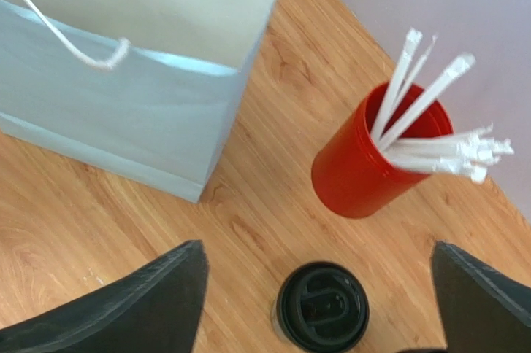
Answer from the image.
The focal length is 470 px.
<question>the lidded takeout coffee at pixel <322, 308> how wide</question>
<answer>Probably around 9 cm.</answer>
